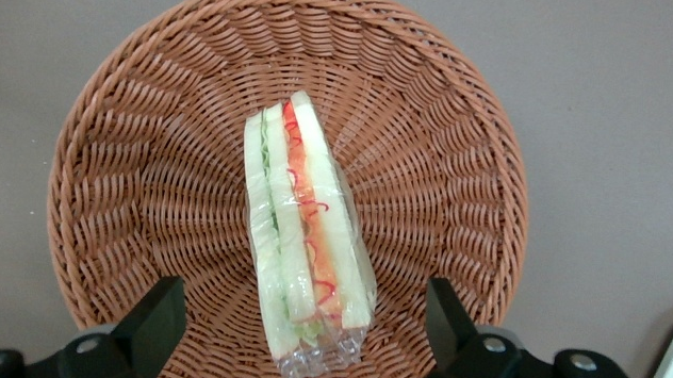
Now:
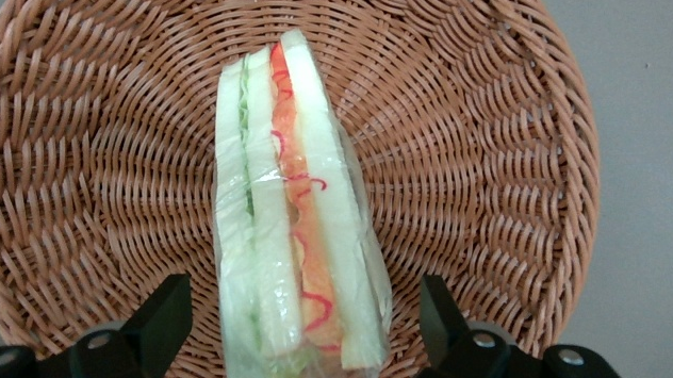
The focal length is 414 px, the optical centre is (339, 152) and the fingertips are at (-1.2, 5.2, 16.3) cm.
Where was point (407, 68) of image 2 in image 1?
[386, 116]
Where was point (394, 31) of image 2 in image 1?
[375, 88]
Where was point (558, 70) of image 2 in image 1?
[493, 121]
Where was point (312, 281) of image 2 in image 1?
[321, 272]
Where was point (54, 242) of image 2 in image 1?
[115, 255]
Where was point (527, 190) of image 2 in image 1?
[478, 206]
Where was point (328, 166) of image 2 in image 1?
[329, 194]
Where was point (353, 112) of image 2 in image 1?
[345, 150]
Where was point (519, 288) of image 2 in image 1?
[474, 282]
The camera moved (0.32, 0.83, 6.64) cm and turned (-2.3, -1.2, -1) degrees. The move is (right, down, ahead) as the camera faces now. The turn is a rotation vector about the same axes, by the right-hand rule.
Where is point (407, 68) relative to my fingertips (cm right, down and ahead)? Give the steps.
In image 1: (386, 116)
Lens distortion: small
Corrected for the turn = (386, 116) rotated by (2.3, 1.2, 1) degrees = (396, 100)
Shift in y = 100 - 68 = 32 px
Pixels from centre = 100 - 152 = -52 px
Depth = (focal length * move down - pixels from centre * move ahead) / shift = (414 * 0.83 - (-52) * 6.64) / 32 = (343.62 - (-345.28)) / 32 = 688.9 / 32 = 21.5 cm
Right of the camera = (x - centre x) * depth / focal length = (407 - 339) * 21.5 / 414 = 3.5 cm
Down from the camera = (y - centre y) * depth / focal length = (68 - 152) * 21.5 / 414 = -4.4 cm
From the fingertips = (right, down, depth) - fingertips = (3.5, -4.4, 21.5) - (-1.2, 5.2, 16.3) = (4.7, -9.6, 5.2) cm
Between the fingers? no
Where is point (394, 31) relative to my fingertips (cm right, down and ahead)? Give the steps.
In image 1: (375, 88)
Lens distortion: small
Corrected for the turn = (375, 88) rotated by (2.3, 1.2, 1) degrees = (385, 71)
Shift in y = 71 - 31 = 40 px
Pixels from centre = 71 - 152 = -81 px
Depth = (focal length * move down - pixels from centre * move ahead) / shift = (414 * 0.83 - (-81) * 6.64) / 40 = (343.62 - (-537.84)) / 40 = 881.46 / 40 = 22.0 cm
Right of the camera = (x - centre x) * depth / focal length = (394 - 339) * 22.0 / 414 = 2.9 cm
Down from the camera = (y - centre y) * depth / focal length = (31 - 152) * 22.0 / 414 = -6.4 cm
From the fingertips = (right, down, depth) - fingertips = (2.9, -6.4, 22.0) - (-1.2, 5.2, 16.3) = (4.1, -11.6, 5.7) cm
Between the fingers? no
